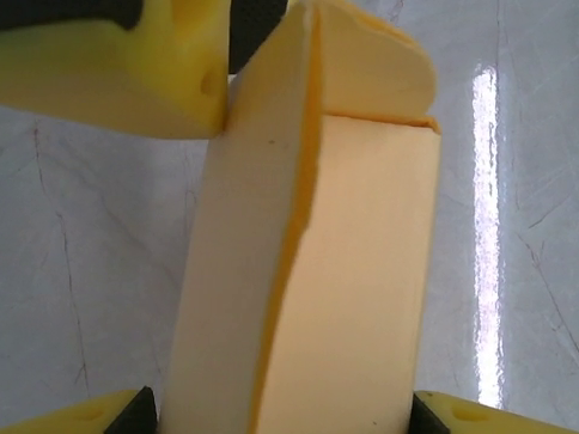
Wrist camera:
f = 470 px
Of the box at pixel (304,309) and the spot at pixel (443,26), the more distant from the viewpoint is the spot at pixel (443,26).
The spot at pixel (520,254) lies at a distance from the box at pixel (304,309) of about 14.1 cm.
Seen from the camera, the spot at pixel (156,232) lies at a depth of 18.3 cm.
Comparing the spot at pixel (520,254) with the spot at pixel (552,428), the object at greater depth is the spot at pixel (520,254).
